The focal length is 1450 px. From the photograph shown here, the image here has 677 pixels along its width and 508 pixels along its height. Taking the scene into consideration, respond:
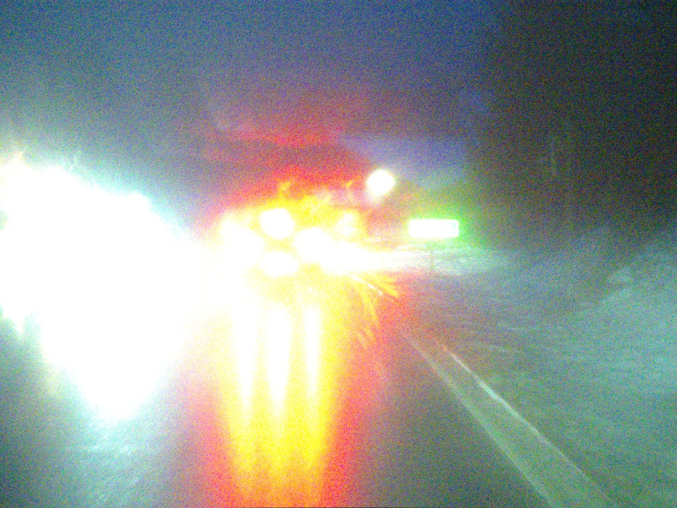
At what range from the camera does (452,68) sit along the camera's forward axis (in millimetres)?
31785

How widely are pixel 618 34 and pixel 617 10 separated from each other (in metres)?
0.47

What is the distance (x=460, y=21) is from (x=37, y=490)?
24.3 metres

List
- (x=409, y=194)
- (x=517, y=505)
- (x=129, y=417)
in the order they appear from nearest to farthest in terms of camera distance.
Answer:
(x=517, y=505)
(x=129, y=417)
(x=409, y=194)

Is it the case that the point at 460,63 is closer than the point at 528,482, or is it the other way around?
the point at 528,482

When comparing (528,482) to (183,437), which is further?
(183,437)

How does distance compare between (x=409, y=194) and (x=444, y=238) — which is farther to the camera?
(x=409, y=194)

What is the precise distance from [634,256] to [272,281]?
28.5 feet

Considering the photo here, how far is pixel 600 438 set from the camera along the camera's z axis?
957cm

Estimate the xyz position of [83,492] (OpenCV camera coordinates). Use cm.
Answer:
(-145, 134, 821)

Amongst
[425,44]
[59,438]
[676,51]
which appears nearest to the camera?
[59,438]

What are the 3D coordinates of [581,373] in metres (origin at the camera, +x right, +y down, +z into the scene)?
(2.57, 1.26, 15.36)

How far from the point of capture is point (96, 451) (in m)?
9.65

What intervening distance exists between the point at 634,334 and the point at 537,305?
26.7 ft

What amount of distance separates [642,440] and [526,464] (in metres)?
1.06

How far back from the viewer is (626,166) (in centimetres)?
2803

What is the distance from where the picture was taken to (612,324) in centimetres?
1966

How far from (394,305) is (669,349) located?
15.7 metres

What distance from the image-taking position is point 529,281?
32258mm

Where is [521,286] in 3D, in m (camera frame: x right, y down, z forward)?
(4.06, 0.72, 32.26)

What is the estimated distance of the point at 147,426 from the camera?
1082 cm

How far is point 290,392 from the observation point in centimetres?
2919

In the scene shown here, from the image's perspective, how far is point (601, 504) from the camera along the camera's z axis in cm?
771
